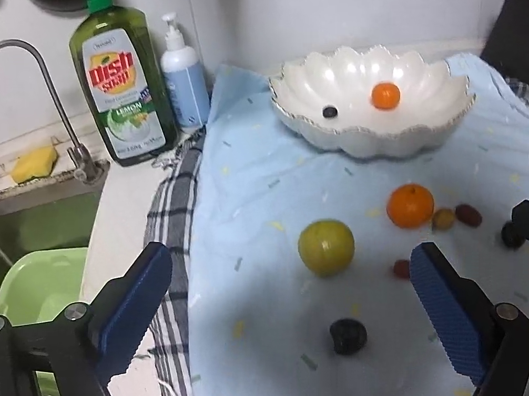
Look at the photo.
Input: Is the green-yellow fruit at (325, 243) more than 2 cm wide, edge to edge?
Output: yes
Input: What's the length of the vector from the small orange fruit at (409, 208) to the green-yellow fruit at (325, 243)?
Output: Around 9.4 cm, point to point.
